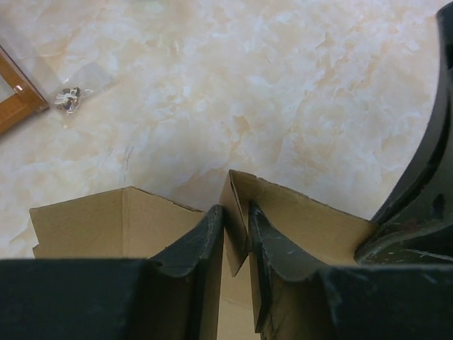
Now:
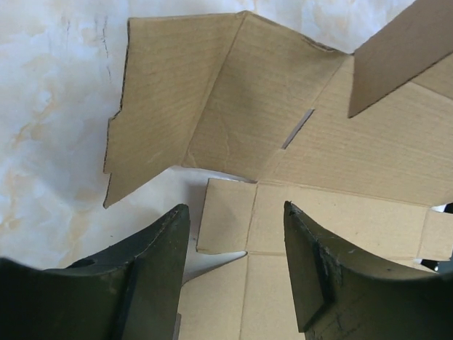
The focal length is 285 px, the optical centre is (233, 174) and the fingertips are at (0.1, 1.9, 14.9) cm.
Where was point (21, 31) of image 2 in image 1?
[86, 154]
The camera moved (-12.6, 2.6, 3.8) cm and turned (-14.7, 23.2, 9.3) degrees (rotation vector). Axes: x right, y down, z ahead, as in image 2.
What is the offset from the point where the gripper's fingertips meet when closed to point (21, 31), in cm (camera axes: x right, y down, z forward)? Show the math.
In image 1: (86, 154)
Lens distortion: small
With the camera's turn undone = (86, 154) rotated by (14.7, -23.2, -9.3) degrees = (-138, 101)
Shift in x = -138 − 21 = -159 px
Pixels from centre = -138 − 233 = -371 px
Depth = (focal length × move right − pixels from centre × move ahead) ÷ shift = (285 × (-12.6) − (-371) × 3.8) ÷ (-159) = (-3591 − (-1409.8)) ÷ (-159) = -2181.2 ÷ (-159) = 13.7 cm
Right of the camera = (x − centre x) × depth ÷ focal length = (21 − 233) × 13.7 ÷ 285 = -10.2 cm
Down from the camera = (y − centre y) × depth ÷ focal length = (31 − 174) × 13.7 ÷ 285 = -6.9 cm
Offset = (right, down, depth) − fingertips = (-10.2, -6.9, 13.7) − (0.1, 1.9, 14.9) = (-10.3, -8.8, -1.2) cm
Between the fingers? no
